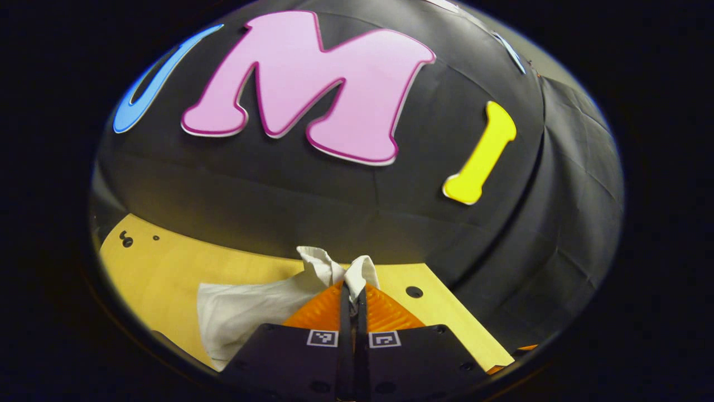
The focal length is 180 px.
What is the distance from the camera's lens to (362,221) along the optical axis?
1.145ft

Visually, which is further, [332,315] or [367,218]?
[367,218]

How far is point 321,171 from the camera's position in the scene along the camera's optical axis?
27.0 cm

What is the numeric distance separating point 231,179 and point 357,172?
0.211m

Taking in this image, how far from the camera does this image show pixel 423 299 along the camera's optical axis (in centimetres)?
39.6

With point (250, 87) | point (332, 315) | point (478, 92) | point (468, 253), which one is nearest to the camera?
point (332, 315)

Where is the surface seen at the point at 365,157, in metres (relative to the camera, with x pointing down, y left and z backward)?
(-0.083, -0.014, -0.269)

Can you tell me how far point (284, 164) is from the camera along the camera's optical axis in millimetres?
247

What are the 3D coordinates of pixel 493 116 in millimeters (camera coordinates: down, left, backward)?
(-221, -305, -260)

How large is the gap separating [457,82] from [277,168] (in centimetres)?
36.6

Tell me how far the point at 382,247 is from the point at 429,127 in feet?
1.032

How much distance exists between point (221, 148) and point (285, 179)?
4.79 inches

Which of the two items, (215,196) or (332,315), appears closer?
(332,315)

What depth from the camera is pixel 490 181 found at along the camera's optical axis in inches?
14.42

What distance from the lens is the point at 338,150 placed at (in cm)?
25.3

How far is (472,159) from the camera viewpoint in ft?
1.040

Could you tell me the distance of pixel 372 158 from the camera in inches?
10.76

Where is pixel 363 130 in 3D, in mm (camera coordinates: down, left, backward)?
(-124, -10, -244)

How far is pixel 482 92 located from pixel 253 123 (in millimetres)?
436

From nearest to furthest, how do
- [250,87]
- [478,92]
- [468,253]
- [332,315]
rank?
1. [332,315]
2. [250,87]
3. [478,92]
4. [468,253]

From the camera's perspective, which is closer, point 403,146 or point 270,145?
point 270,145

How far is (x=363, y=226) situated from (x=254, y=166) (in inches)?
9.49

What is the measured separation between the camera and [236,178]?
0.770 ft
